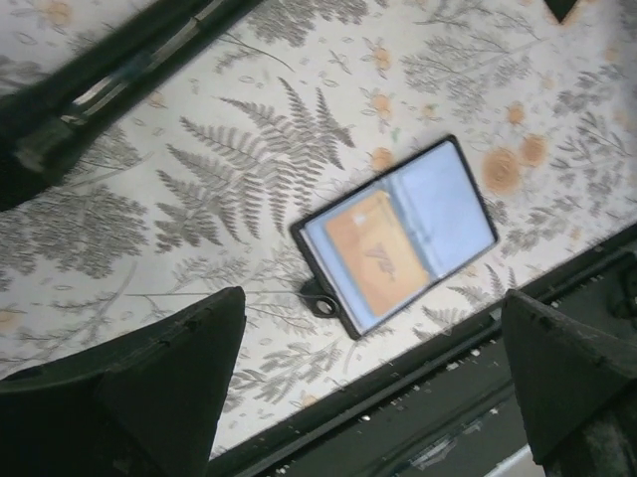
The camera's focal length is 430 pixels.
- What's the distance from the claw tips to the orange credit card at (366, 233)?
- The orange credit card at (366, 233) is 178 millimeters away.
